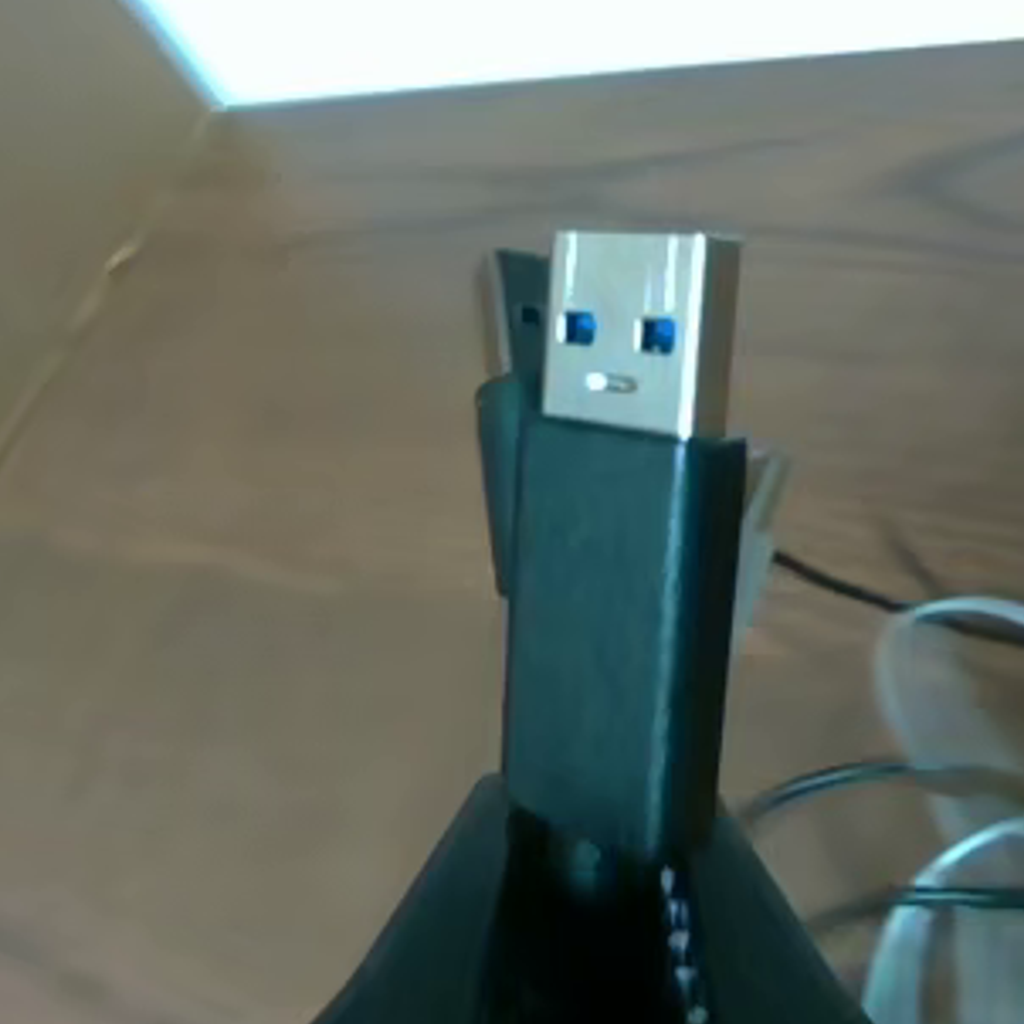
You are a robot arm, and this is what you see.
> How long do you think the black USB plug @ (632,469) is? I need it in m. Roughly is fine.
0.05 m or so.
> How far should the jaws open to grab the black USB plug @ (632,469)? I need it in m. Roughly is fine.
That'd be about 0.02 m.
